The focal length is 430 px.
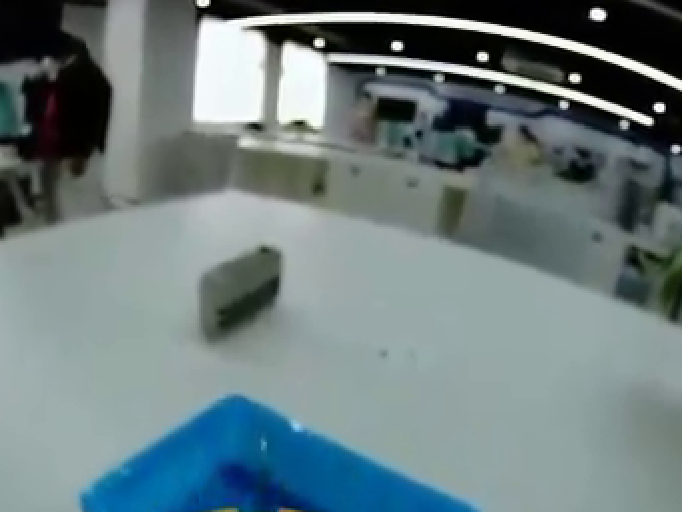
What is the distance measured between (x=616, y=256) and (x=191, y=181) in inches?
90.48

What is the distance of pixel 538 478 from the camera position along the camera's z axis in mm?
279

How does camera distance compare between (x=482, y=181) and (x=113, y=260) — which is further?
(x=482, y=181)

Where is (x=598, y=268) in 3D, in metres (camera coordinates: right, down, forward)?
(1.465, 0.021, 2.082)

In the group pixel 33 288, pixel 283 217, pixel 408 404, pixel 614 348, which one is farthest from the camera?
pixel 283 217

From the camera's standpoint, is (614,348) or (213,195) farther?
(213,195)

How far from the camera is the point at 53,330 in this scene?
0.357 metres

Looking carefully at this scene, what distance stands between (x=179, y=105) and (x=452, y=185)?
2953 millimetres

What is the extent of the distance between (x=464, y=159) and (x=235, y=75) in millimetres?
3134

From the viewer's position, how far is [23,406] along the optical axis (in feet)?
0.807

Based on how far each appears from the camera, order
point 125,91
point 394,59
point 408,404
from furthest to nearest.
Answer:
point 394,59 → point 125,91 → point 408,404

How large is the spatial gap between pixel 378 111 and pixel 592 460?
18.255ft

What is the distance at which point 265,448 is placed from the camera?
23.2 cm

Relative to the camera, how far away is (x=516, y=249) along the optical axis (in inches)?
58.30

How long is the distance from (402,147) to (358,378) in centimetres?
531.3

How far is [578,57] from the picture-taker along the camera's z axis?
14.760 ft

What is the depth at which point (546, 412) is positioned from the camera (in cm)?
36.9

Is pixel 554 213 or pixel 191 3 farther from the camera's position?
pixel 191 3

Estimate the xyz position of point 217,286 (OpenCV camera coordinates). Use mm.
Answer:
(-116, 28, 390)

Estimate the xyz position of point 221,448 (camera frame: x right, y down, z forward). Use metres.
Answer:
(-0.070, 0.117, 0.232)

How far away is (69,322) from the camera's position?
37.8 centimetres

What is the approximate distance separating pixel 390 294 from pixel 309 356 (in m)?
0.218

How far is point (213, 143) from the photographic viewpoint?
1.834m
